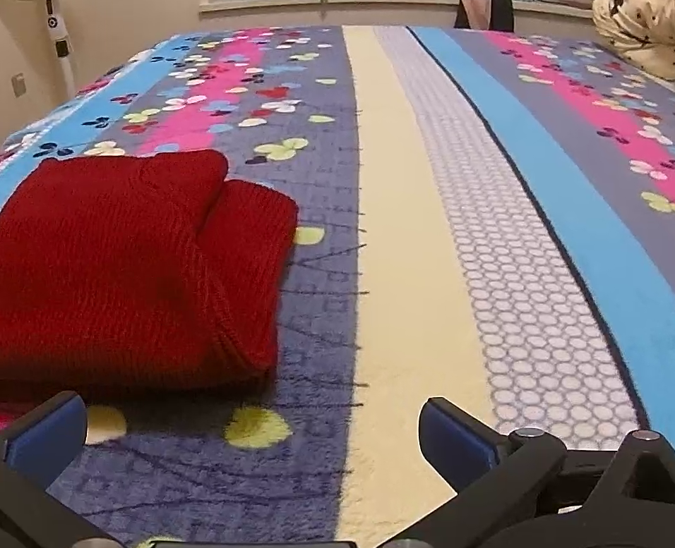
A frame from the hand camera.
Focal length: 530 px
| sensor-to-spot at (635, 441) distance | 82 mm |
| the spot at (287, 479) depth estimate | 286 mm |
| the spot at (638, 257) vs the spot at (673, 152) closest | The spot at (638, 257) |
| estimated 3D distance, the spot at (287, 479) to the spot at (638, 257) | 414 mm |
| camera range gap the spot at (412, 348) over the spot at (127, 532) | 126 mm |
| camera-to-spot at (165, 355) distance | 294 mm |
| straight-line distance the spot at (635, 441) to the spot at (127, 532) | 263 mm |
